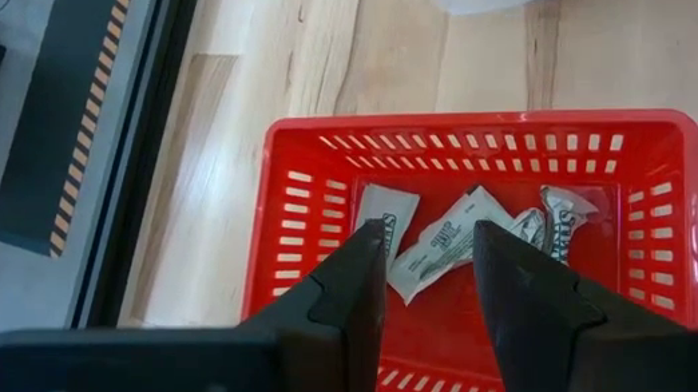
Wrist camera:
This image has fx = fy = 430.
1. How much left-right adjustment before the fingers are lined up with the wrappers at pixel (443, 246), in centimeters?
right by 1.2 centimeters
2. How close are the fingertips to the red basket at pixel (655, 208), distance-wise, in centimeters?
8.2 centimeters
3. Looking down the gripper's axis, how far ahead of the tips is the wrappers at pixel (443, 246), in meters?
0.068 meters
